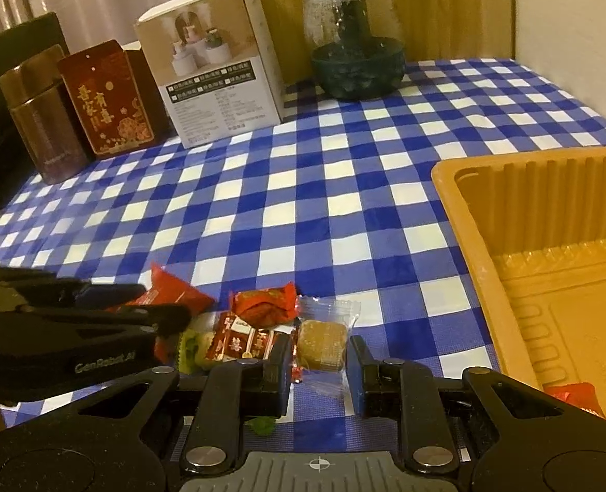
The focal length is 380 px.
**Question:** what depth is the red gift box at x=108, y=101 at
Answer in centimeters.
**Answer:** Approximately 45.2cm.

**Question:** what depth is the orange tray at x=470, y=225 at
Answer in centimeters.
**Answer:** Approximately 17.7cm.

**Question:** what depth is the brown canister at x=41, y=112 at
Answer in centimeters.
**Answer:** Approximately 43.5cm.

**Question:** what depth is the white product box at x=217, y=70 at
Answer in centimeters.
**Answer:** Approximately 40.8cm.

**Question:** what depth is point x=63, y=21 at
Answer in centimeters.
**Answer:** Approximately 111.0cm.

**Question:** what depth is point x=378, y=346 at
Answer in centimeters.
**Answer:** Approximately 21.3cm.

